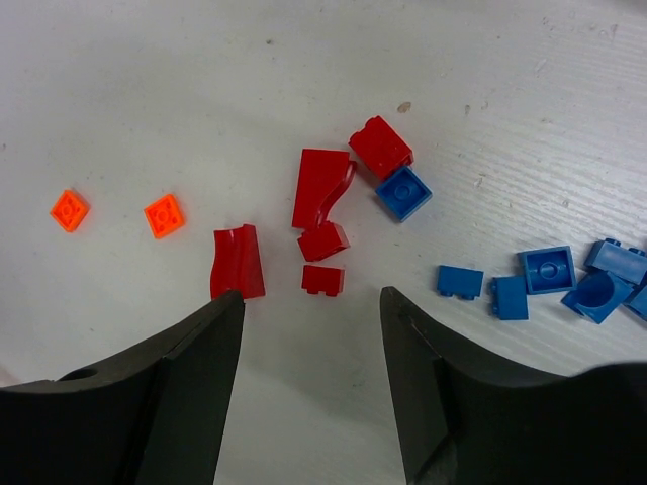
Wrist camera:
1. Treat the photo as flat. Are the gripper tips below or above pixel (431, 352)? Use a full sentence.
In the photo, the gripper tips are above pixel (431, 352).
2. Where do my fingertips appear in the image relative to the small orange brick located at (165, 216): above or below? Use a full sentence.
The fingertips appear below the small orange brick located at (165, 216) in the image.
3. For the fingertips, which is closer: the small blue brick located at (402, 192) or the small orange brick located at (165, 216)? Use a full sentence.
When the small blue brick located at (402, 192) and the small orange brick located at (165, 216) are compared by distance to the fingertips, the closer is the small blue brick.
